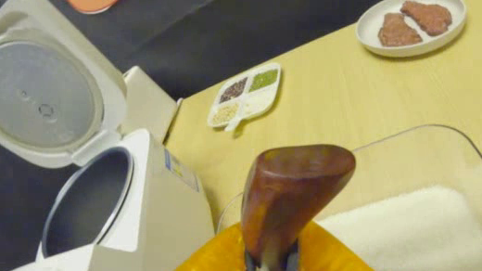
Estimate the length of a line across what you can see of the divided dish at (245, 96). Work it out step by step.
Real span ≈ 17.0 cm
Edge pixels: (206, 118), (281, 78)
Span in the image = sqrt((281 - 206)^2 + (118 - 78)^2) = 85 px
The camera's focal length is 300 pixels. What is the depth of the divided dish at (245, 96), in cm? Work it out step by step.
Depth = focal length * real span / span in the image = 300 * 17.0 / 85 = 60.0 cm
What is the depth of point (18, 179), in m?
0.705
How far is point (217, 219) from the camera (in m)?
0.357
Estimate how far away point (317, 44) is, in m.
0.609
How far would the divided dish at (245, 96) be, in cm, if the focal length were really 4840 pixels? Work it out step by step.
Depth = focal length * real span / span in the image = 4840 * 17.0 / 85 = 968.0 cm
